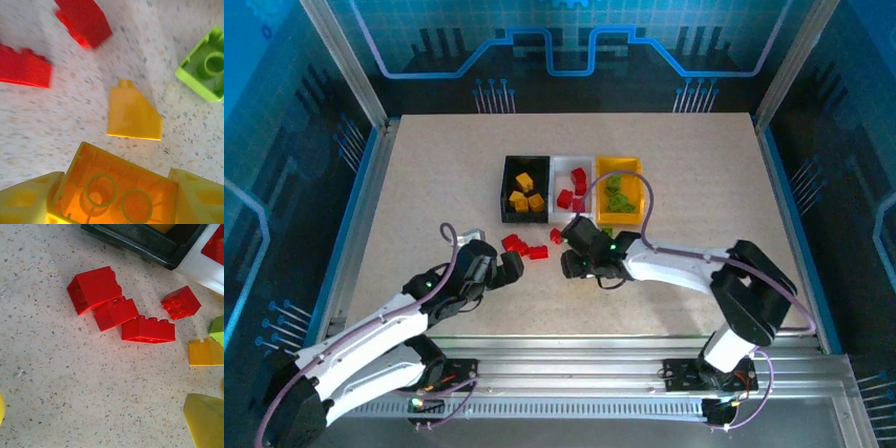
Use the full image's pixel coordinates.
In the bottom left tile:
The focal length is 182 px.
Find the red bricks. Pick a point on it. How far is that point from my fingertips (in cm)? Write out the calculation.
Where the fingertips would meet: at (93, 402), depth: about 9.3 cm
Red bricks: at (115, 312), depth: about 17.0 cm
Ahead = object depth - fingertip depth = 17.0 - 9.3 = 7.7 cm
Right of the fingertips: about 2.1 cm
Down from the fingertips: about -5.6 cm
Total distance = sqrt(ahead^2 + right^2 + down^2) = sqrt(7.7^2 + 2.1^2 + (-5.6)^2) = 9.7 cm
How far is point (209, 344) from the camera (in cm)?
21.6
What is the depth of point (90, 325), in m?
0.192
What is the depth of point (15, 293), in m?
0.168
